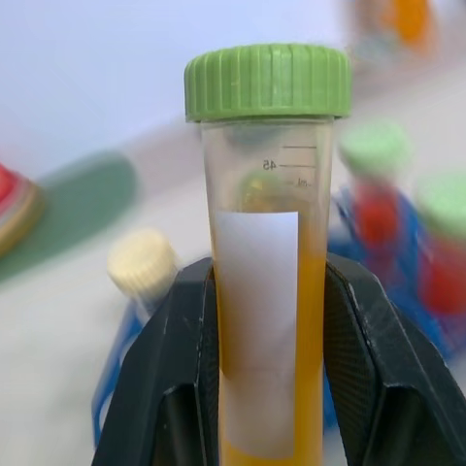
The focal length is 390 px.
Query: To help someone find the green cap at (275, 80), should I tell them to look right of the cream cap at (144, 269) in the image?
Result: Yes
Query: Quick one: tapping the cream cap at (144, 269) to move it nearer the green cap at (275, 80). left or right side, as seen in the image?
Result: Left
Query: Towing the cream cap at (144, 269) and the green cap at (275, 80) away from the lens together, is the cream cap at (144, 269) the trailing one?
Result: No
